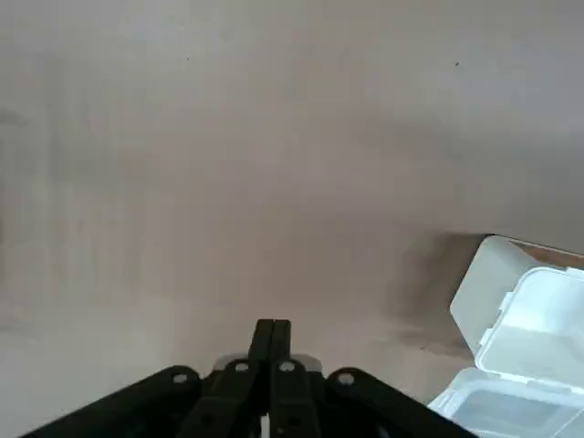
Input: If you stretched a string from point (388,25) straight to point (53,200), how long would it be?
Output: About 18.1 inches.
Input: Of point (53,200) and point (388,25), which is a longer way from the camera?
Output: Point (53,200).
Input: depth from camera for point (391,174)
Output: About 17.4 inches.
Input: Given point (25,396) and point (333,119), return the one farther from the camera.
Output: Point (25,396).
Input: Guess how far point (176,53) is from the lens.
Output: About 15.4 inches.
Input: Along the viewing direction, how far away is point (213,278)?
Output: About 19.7 inches.
